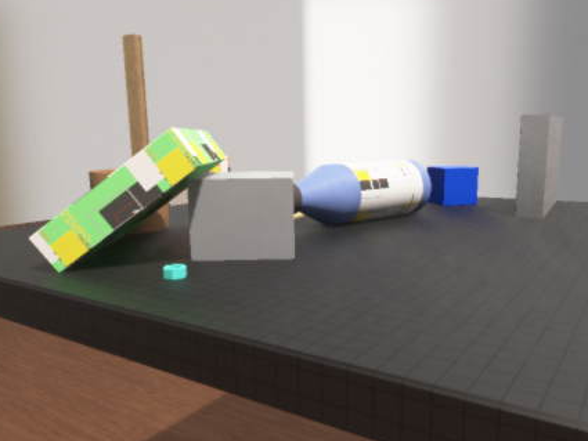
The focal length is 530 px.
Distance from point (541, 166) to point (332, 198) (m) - 0.23 m
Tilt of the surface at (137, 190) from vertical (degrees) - 0°
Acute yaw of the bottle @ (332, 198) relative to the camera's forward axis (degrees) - 51°
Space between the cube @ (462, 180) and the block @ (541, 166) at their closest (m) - 0.06 m
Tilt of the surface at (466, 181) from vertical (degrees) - 0°
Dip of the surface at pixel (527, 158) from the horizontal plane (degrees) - 90°
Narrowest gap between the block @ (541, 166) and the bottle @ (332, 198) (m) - 0.09 m
